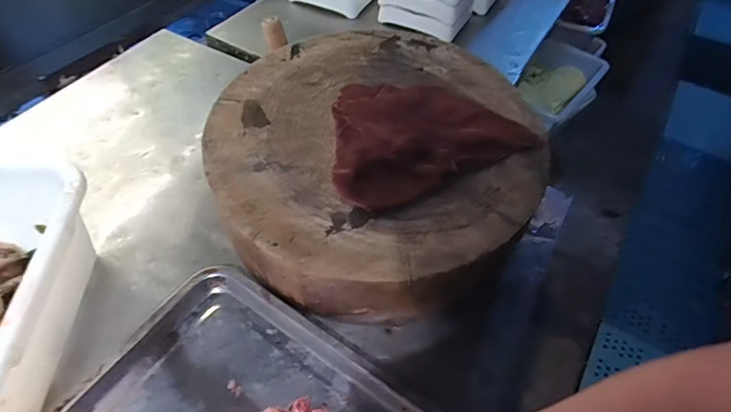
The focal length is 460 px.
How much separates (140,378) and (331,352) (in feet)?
0.653

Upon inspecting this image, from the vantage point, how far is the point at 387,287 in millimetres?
440

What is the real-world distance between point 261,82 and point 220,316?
294 mm

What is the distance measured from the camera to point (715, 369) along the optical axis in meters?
0.259

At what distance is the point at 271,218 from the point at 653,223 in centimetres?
134.0

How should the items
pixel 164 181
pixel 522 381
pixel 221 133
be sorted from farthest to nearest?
pixel 522 381 → pixel 164 181 → pixel 221 133

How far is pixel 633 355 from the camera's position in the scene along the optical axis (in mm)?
1182

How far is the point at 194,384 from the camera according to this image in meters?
0.469

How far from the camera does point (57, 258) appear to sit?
0.422 metres

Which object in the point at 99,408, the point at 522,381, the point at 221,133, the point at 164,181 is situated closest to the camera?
the point at 99,408

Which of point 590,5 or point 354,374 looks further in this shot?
point 590,5

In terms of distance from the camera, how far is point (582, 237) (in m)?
1.258

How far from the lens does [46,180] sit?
25.27 inches

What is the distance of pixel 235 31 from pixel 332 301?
0.598m

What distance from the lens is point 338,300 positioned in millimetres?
478

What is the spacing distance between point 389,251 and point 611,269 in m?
1.097

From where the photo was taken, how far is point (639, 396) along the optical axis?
0.263m

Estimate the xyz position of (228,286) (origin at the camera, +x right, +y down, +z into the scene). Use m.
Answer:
(-0.158, 0.092, 0.525)

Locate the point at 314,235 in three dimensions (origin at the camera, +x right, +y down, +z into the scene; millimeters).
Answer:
(-52, 30, 460)

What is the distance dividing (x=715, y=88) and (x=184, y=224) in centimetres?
169.5

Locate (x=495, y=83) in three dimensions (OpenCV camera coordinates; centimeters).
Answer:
(16.8, -15.9, 59.0)

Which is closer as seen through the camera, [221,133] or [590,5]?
[221,133]

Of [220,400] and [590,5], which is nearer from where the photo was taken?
[220,400]
